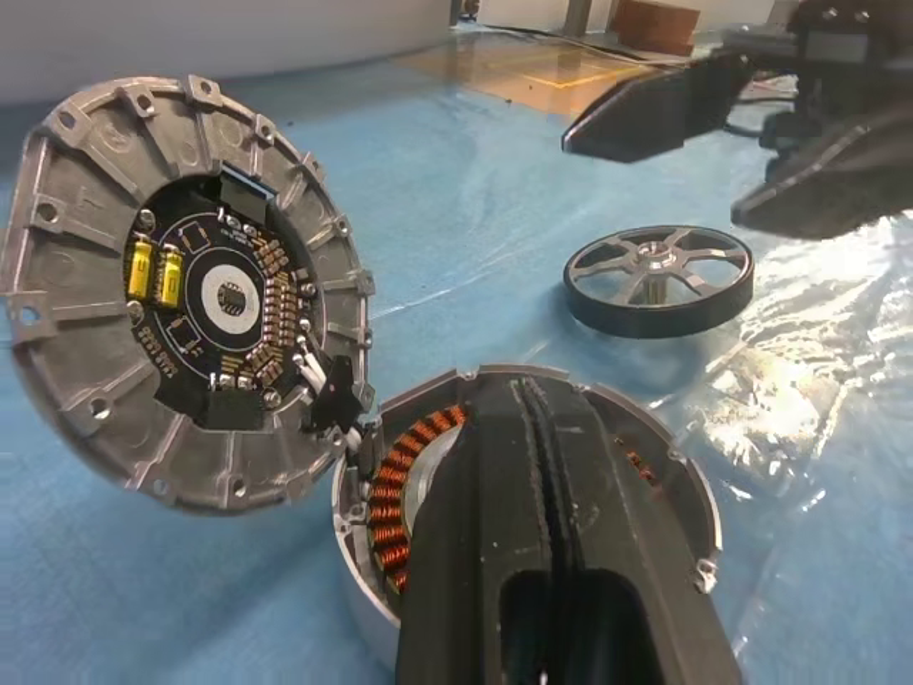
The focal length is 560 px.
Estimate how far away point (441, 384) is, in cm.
16.9
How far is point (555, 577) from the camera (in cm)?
5.9
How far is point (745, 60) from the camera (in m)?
0.18
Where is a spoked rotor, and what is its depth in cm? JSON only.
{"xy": [659, 273], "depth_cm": 24.0}
